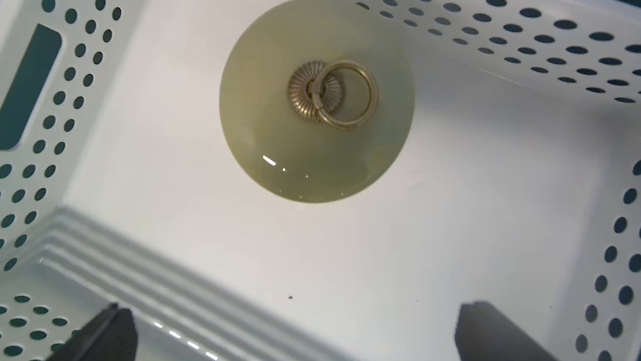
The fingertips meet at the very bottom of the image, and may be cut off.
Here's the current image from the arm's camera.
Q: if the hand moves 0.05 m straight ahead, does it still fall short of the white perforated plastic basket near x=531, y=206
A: Yes
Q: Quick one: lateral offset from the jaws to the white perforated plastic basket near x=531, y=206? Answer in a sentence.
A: The lateral move that lines the hand up with the white perforated plastic basket near x=531, y=206 is 0.143 m to the right.
